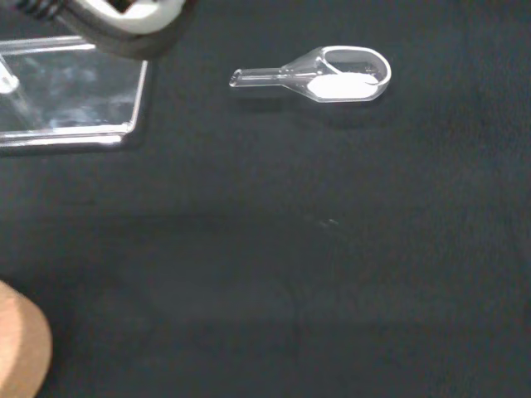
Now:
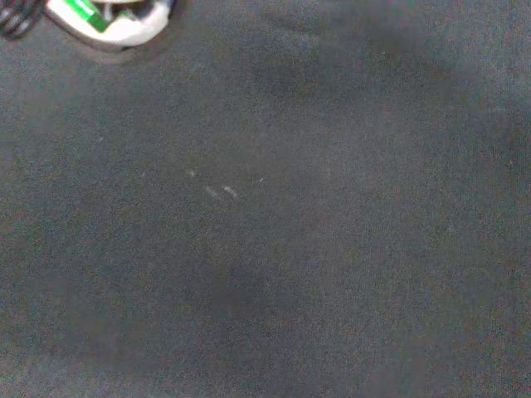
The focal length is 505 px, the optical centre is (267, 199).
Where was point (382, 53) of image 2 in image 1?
[406, 126]
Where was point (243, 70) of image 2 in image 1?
[327, 152]
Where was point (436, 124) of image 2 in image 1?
[448, 159]
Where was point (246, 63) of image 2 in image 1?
[327, 148]
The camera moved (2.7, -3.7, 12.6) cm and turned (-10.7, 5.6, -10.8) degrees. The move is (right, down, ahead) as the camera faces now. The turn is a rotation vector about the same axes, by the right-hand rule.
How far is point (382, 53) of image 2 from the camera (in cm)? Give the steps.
Match in image 1: (406, 126)
Lens distortion: small
Without the rotation = (406, 126) rotated by (10.7, -5.6, 10.8) degrees = (379, 53)
Disparity in x = 379 - 382 = -3 px, too small to triangulate
Estimated depth ≈ 19.6 cm
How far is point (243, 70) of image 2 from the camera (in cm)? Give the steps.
Match in image 1: (327, 152)
Lens distortion: small
Without the rotation = (327, 152) rotated by (10.7, -5.6, 10.8) degrees = (296, 63)
Disparity in x = 296 - 243 = 53 px
Pixels from centre = 296 - 267 = 29 px
Depth = (focal length * move right - pixels from centre * move ahead) / disparity = (505 * 2.7 - 29 * 12.6) / 53 = (1363.5 - 365.4) / 53 = 998.1 / 53 = 18.8 cm
